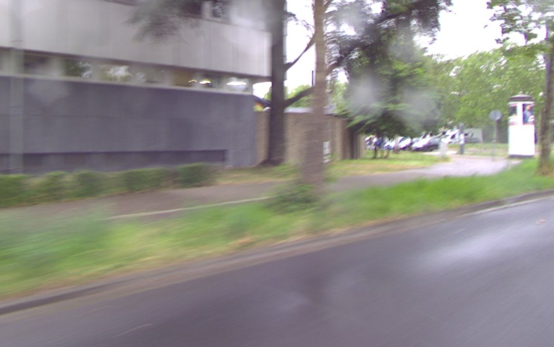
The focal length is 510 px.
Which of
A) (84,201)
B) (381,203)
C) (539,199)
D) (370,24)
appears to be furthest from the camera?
(370,24)

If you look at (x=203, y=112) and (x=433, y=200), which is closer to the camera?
(x=433, y=200)

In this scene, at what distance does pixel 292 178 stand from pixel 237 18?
13.3 metres

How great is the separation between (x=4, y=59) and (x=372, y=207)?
1140 cm

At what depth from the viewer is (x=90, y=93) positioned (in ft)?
52.8

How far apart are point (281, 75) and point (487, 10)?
6.69 meters

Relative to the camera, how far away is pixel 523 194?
12710mm

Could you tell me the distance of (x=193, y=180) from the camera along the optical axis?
13148mm

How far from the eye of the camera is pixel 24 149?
14546 mm

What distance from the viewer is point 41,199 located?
33.1 feet

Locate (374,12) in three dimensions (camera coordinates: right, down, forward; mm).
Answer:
(3056, -4924, 16629)

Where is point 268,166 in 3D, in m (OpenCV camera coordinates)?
(-0.34, -0.23, 18.51)

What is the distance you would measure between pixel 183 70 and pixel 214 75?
8.05 feet

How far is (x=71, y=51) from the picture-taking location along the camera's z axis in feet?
49.1

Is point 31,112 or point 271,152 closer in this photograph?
point 31,112

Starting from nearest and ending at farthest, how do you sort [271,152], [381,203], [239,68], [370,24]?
1. [381,203]
2. [370,24]
3. [271,152]
4. [239,68]

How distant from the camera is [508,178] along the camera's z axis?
47.6ft

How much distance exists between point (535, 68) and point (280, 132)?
6717 cm

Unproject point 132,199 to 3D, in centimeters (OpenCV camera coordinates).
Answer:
(-308, 56, 1069)

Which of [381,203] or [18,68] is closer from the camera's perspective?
[381,203]

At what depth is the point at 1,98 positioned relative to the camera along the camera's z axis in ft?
45.6

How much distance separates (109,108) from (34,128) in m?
2.72

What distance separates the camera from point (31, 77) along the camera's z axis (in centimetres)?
1457
